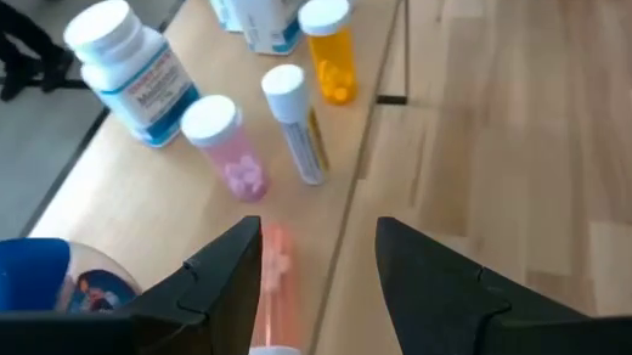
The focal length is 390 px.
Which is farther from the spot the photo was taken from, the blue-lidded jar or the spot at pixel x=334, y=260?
the spot at pixel x=334, y=260

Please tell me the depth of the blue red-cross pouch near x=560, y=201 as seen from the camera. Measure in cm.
I can't see the blue red-cross pouch here.

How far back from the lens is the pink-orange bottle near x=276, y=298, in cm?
approx. 19 cm

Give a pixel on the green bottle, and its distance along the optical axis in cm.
This image doesn't seem to have a green bottle in it.

